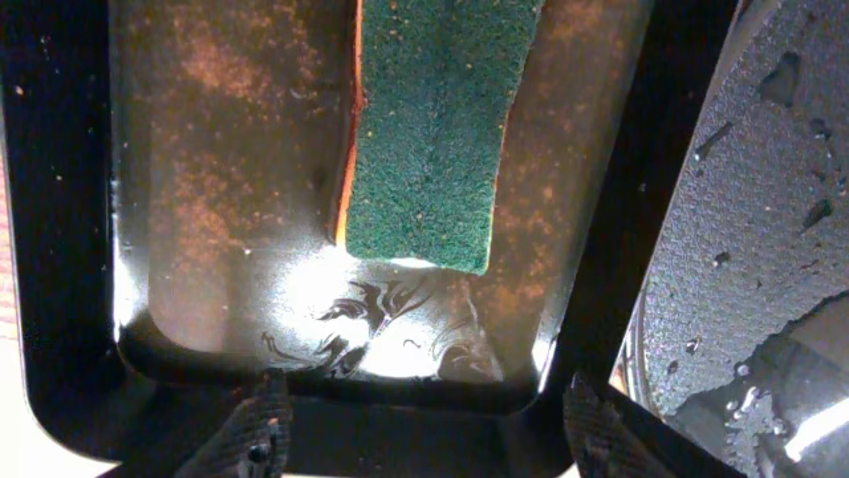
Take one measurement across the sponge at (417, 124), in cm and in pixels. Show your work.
Real span ≈ 4.5 cm
Endpoints: (354, 116), (504, 136)
Apparent span = √((504 - 354)² + (136 - 116)²) = 151 px
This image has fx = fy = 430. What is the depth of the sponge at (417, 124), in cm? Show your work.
Distance from the camera = focal length · real span / apparent span = 430 · 4.5 / 151 = 12.8 cm
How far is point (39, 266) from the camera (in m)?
0.12
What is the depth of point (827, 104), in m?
0.17
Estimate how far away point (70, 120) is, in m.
0.13
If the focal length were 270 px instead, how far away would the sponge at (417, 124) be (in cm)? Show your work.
Distance from the camera = focal length · real span / apparent span = 270 · 4.5 / 151 = 8.0 cm
